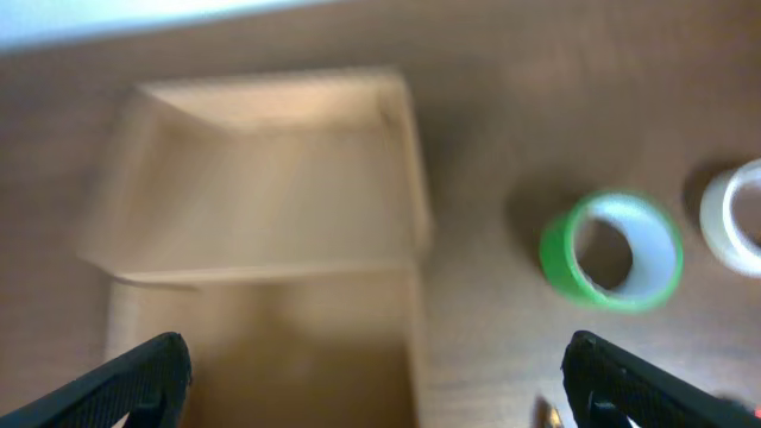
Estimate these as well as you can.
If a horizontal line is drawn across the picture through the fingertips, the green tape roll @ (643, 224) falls above it.
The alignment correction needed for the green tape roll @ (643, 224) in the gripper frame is 0.219 meters to the right and 0.076 meters down.
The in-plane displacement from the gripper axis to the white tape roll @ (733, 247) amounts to 0.302 meters to the right and 0.098 meters down.
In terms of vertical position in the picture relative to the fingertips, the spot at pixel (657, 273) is further up.
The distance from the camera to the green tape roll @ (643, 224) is 0.321 meters.
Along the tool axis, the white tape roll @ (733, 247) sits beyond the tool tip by 0.213 meters.
